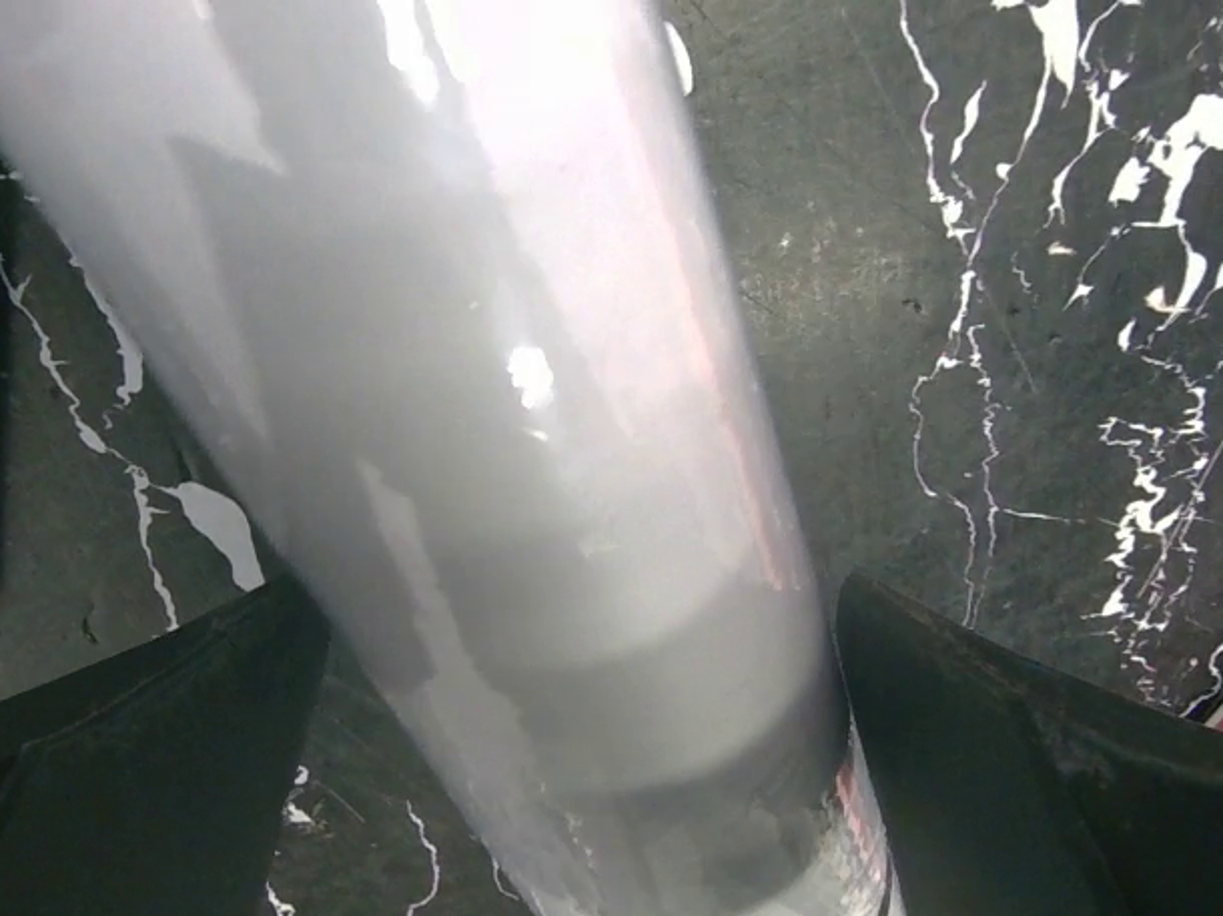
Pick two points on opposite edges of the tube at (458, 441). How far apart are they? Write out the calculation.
Actual span ≈ 6.2 cm
Endpoints: (289, 560), (723, 256)
Span in the image = √((723 − 289)² + (560 − 256)²) = 530 px
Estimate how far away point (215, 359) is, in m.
0.088
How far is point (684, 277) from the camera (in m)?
0.095
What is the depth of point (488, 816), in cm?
12.2
